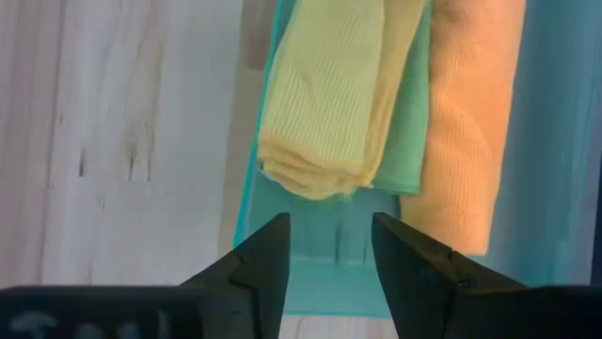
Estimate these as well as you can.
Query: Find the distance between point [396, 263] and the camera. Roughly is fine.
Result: 8 centimetres
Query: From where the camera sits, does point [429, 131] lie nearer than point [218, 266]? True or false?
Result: false
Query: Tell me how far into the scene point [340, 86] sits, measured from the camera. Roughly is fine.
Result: 14 centimetres
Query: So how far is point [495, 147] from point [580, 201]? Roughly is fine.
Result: 7 centimetres
